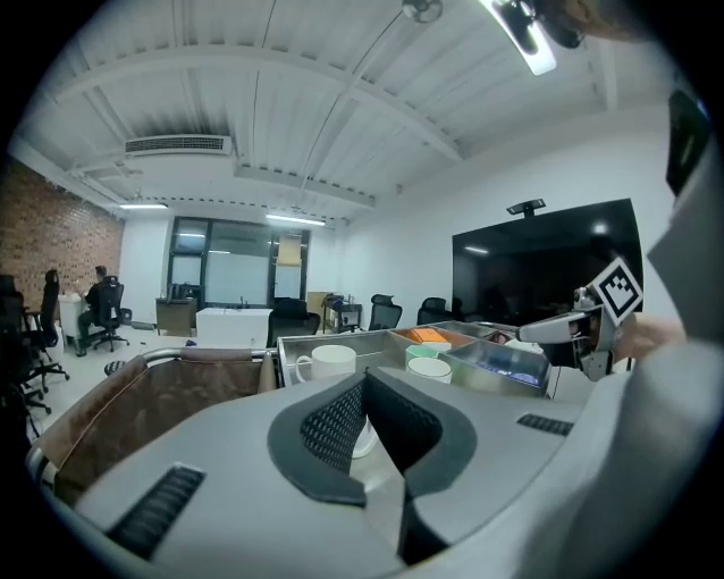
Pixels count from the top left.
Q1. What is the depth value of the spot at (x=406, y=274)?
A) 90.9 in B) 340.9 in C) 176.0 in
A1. A) 90.9 in

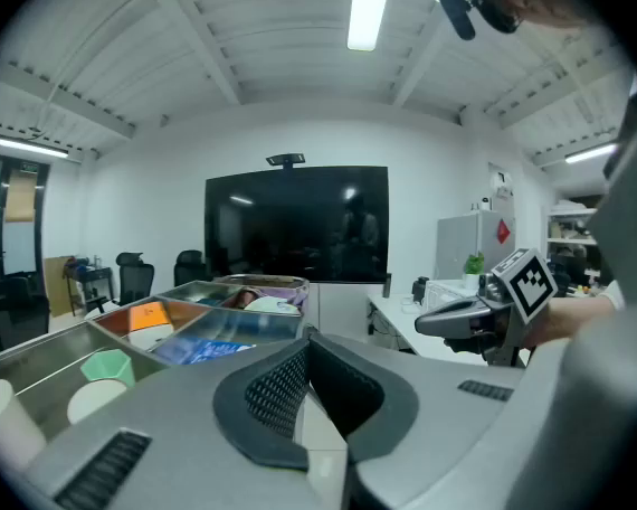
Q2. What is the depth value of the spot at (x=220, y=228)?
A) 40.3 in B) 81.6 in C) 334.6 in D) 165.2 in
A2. A) 40.3 in

